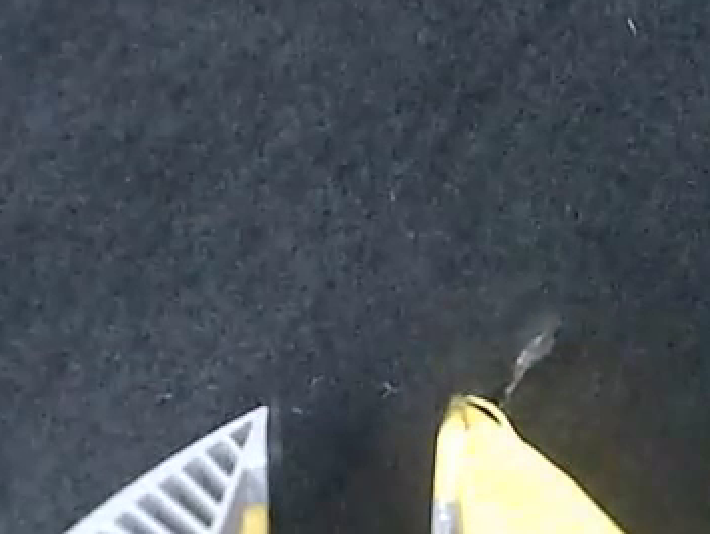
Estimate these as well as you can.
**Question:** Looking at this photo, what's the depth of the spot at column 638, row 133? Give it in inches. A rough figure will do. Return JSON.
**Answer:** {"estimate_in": 6}

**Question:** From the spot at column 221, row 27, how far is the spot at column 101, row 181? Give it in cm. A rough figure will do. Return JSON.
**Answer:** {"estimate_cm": 3}

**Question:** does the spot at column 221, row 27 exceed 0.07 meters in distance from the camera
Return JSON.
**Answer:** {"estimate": true}

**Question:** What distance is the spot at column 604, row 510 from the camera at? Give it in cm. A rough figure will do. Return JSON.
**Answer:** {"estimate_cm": 15}

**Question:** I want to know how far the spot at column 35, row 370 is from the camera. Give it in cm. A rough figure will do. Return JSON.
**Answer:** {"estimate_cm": 14}

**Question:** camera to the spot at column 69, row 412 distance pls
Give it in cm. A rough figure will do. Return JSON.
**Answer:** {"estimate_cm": 14}

